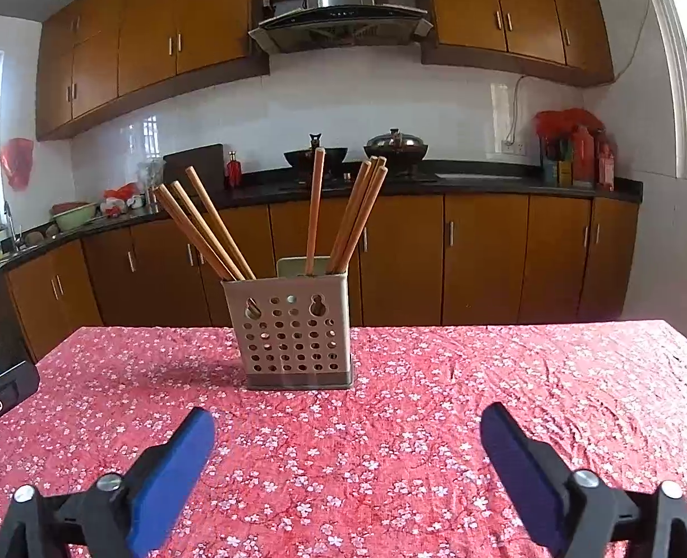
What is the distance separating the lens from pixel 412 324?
1.647 meters

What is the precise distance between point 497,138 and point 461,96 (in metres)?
0.333

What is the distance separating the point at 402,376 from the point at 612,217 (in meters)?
1.690

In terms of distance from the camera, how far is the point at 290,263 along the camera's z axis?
1.329ft

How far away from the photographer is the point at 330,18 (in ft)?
4.231

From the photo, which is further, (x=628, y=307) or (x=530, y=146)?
(x=530, y=146)

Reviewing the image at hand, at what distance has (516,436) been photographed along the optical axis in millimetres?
80

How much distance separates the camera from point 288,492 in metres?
0.253

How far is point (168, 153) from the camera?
1933 mm

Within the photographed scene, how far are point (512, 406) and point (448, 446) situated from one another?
10.0 cm

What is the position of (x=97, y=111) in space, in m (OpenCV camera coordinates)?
(-1.491, -1.072, 1.541)

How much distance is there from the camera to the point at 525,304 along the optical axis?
5.171 ft

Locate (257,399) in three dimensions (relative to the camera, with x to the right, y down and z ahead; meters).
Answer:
(-0.102, 0.140, 0.382)

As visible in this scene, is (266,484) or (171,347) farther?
(171,347)

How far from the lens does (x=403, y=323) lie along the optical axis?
5.406ft

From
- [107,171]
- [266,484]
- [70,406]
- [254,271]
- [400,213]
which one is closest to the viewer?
[266,484]

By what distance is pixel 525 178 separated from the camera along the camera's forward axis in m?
1.786

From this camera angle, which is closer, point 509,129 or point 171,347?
point 171,347

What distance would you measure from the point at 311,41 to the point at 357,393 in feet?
6.205

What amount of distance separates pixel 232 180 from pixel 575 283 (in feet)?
6.499

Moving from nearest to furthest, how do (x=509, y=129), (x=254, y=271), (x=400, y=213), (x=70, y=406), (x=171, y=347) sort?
(x=70, y=406), (x=171, y=347), (x=400, y=213), (x=254, y=271), (x=509, y=129)

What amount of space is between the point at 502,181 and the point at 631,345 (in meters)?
1.336

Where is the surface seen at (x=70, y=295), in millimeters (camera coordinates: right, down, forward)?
(-1466, 49, 1439)
